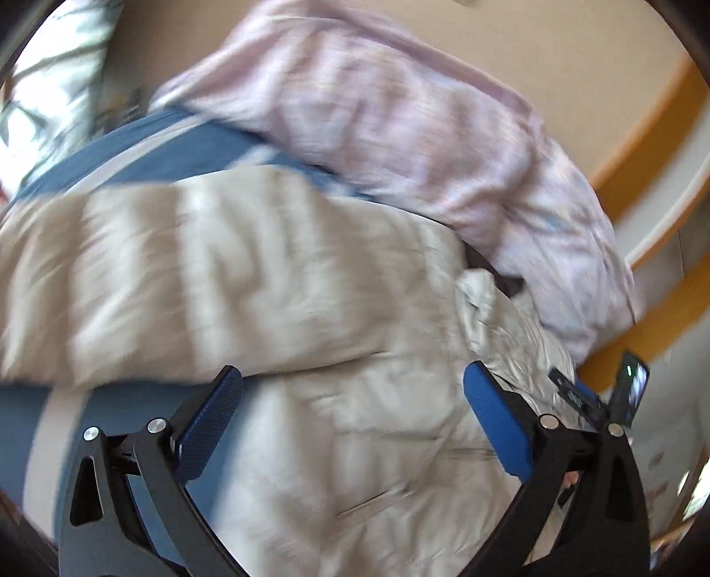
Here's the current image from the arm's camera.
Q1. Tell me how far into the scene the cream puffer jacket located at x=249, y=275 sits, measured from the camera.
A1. 0.183 meters

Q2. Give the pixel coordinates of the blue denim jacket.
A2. I can't answer that: there isn't a blue denim jacket in the photo.

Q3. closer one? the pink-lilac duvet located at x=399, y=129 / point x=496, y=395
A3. point x=496, y=395

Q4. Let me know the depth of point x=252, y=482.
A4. 0.109 meters

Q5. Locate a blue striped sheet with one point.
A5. x=147, y=150

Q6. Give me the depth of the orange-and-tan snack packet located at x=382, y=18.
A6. The camera can't see the orange-and-tan snack packet from here.

